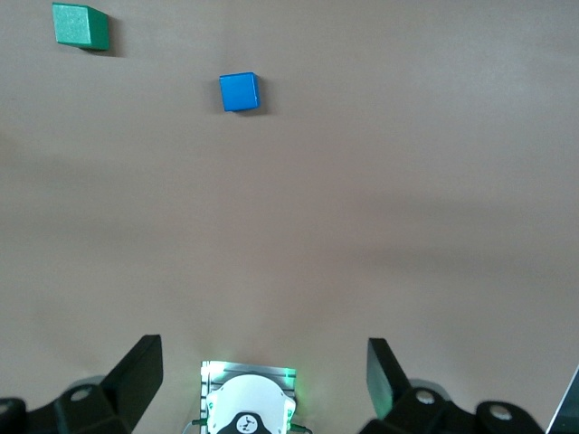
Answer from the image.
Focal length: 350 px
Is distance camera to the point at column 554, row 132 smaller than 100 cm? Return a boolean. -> True
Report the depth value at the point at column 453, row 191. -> 60.0 cm
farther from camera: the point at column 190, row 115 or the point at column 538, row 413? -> The point at column 538, row 413
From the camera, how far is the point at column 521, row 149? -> 57.7 cm
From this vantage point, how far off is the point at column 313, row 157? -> 58.3 cm
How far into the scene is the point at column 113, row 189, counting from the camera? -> 60.2 cm
